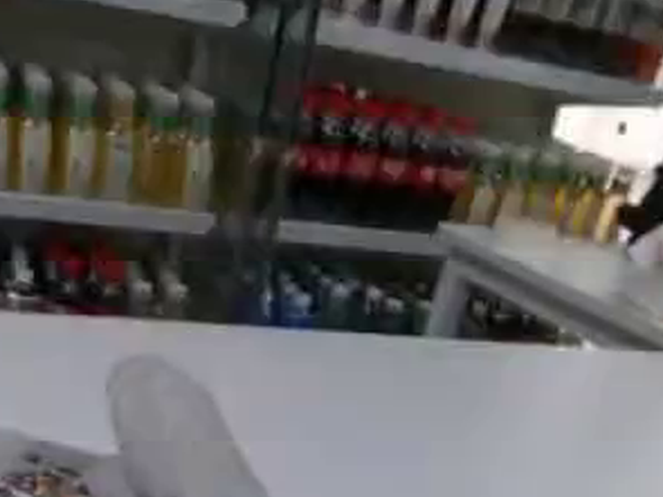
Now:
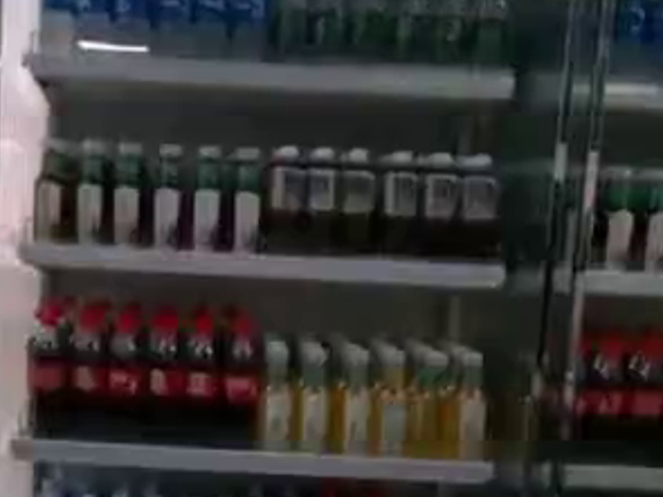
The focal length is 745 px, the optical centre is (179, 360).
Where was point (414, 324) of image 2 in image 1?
[151, 60]
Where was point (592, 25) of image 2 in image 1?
out of view
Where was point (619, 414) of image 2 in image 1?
[335, 174]
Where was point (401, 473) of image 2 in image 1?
[125, 220]
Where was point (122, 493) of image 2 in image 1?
out of view
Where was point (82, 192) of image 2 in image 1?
out of view
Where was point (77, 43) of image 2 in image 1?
out of view
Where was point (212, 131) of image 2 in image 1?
out of view
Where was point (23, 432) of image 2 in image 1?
out of view
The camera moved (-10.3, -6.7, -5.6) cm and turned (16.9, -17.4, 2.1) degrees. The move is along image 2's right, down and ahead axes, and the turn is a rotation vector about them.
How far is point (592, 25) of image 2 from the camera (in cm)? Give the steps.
Match in image 1: out of view, so can't triangulate
Depth: about 118.1 cm
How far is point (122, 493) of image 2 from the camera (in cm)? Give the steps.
Match in image 1: out of view, so can't triangulate
Depth: about 150.8 cm
